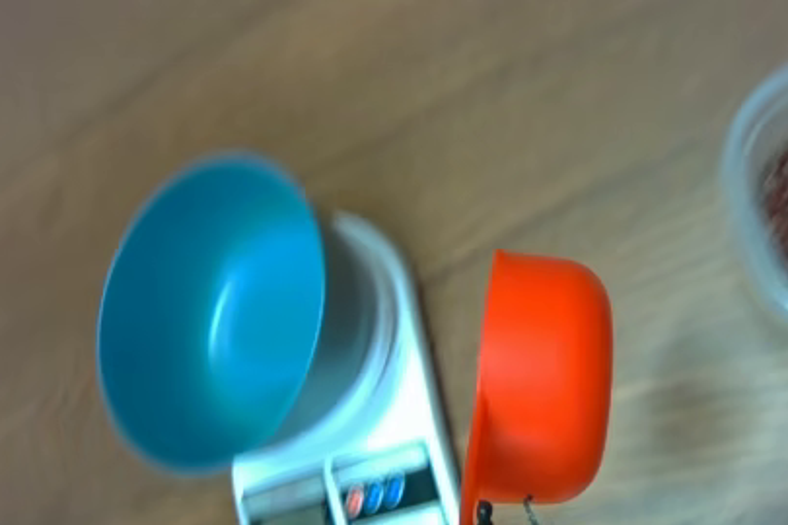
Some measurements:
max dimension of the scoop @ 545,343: 2.1 inches
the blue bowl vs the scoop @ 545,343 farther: the blue bowl
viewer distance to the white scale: 14.7 inches
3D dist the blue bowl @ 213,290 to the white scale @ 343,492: 6.1 inches
